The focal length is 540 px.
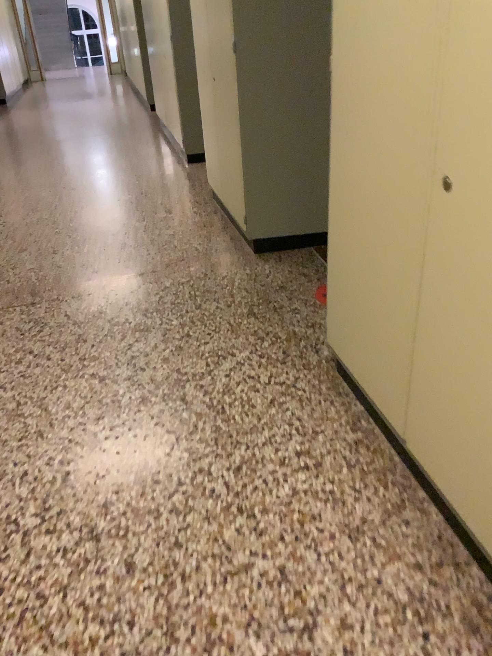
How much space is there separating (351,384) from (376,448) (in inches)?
11.8

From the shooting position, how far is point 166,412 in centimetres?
211

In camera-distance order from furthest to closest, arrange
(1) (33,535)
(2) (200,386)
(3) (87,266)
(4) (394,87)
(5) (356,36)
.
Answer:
(3) (87,266) > (2) (200,386) > (1) (33,535) > (5) (356,36) > (4) (394,87)

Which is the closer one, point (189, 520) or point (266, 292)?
point (189, 520)

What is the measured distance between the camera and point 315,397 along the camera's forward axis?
2.12 meters

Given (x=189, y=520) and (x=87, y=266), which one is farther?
(x=87, y=266)

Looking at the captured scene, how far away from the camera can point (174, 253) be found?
348 cm

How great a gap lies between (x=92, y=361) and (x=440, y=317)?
1.66m

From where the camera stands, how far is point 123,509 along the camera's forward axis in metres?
1.70

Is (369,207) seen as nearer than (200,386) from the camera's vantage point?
Yes

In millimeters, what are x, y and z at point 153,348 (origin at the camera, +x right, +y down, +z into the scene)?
(-423, 128, 2518)

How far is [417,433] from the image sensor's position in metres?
1.55

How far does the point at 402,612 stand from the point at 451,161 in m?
1.08

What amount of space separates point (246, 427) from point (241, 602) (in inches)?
26.9

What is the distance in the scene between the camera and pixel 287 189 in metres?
3.20

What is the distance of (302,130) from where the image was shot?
3051mm

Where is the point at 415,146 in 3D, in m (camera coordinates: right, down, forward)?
(0.41, -0.42, 1.29)

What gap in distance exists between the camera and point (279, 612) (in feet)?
4.50

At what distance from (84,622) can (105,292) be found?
1.96m

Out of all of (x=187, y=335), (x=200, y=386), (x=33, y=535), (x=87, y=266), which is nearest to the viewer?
(x=33, y=535)

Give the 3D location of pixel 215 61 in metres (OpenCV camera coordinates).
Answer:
(-0.18, -1.58, 3.30)

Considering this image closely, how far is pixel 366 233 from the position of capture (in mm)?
1650

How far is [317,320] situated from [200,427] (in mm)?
886
